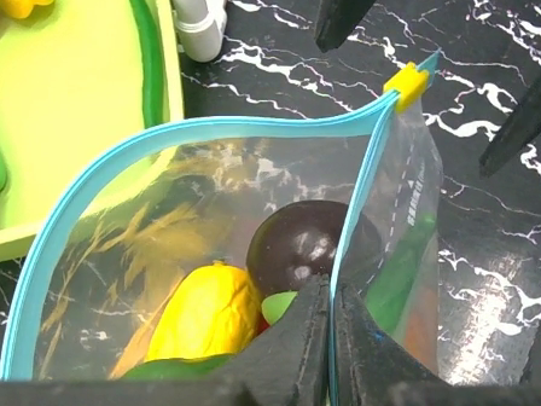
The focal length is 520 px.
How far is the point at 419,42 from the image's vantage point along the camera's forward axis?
0.472 meters

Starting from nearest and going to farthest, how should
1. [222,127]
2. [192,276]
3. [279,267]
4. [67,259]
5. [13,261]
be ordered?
[222,127] → [67,259] → [279,267] → [192,276] → [13,261]

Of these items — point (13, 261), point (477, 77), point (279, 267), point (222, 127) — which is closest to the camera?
point (222, 127)

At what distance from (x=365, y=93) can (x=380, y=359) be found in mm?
392

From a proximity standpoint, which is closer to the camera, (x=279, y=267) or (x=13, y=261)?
(x=279, y=267)

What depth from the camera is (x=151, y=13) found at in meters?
0.489

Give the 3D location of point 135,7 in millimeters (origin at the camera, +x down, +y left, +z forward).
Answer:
(-174, 118, 493)

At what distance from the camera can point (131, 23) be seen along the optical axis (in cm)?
49.7

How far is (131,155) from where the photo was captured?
16.5 cm

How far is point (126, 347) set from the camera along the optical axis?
236mm

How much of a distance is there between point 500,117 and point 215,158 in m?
0.341

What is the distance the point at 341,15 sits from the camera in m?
0.190

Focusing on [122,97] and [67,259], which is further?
[122,97]

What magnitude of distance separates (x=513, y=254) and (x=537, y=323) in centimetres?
5.5

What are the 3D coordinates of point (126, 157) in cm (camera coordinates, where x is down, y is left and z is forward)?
(-1.3, 4.3, 16.5)

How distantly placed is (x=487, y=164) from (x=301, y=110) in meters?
0.293

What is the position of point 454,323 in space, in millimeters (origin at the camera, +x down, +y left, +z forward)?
(88, -135, 365)

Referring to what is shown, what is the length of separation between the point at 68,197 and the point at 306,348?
0.102 m

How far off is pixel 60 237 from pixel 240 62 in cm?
33.4

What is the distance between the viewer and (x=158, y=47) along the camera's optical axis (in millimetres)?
473

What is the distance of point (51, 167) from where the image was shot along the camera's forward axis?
1.450ft

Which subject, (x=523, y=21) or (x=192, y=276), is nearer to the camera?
(x=192, y=276)

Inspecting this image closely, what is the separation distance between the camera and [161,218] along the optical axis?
0.200 meters
